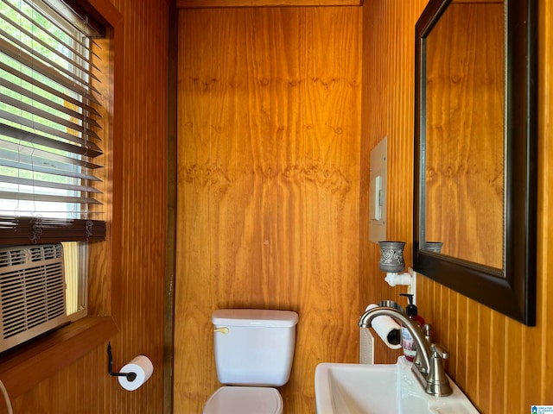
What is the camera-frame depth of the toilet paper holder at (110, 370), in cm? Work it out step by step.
Opposite edges: (107, 345), (135, 379)
True size across the line of sight: about 16.7 cm
Size in the image = sqrt((135 - 107)^2 + (379 - 345)^2) = 44 px
Focal length: about 360 px
Distance = focal length * true size / size in the image = 360 * 16.7 / 44 = 136.6 cm
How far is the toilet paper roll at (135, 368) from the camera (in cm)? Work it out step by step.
Opposite edges: (120, 385), (151, 361)
True size across the line of sight: about 15.5 cm
Size in the image = sqrt((151 - 120)^2 + (385 - 361)^2) = 39 px
Distance = focal length * true size / size in the image = 360 * 15.5 / 39 = 143.1 cm
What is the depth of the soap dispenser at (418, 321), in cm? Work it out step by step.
Opposite edges: (410, 293), (412, 361)
True size across the line of sight: about 17.9 cm
Size in the image = sqrt((412 - 410)^2 + (361 - 293)^2) = 68 px
Distance = focal length * true size / size in the image = 360 * 17.9 / 68 = 94.8 cm
